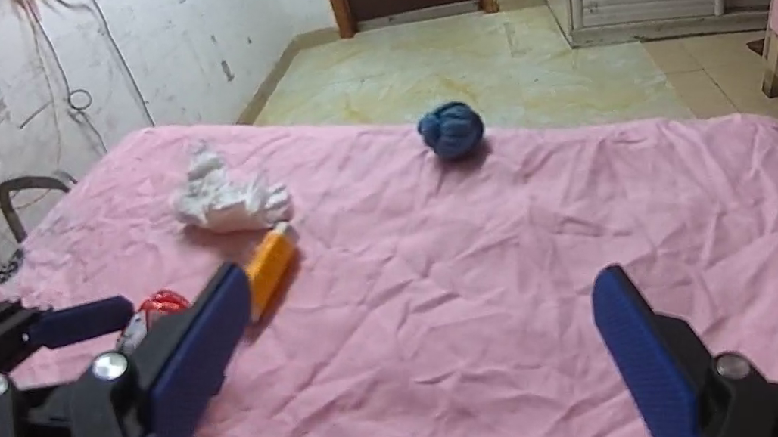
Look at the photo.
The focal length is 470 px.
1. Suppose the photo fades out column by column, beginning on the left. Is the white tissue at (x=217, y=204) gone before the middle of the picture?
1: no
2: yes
2
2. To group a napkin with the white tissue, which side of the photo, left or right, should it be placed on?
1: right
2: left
2
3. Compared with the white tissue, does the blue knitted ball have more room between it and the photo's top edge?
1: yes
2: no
2
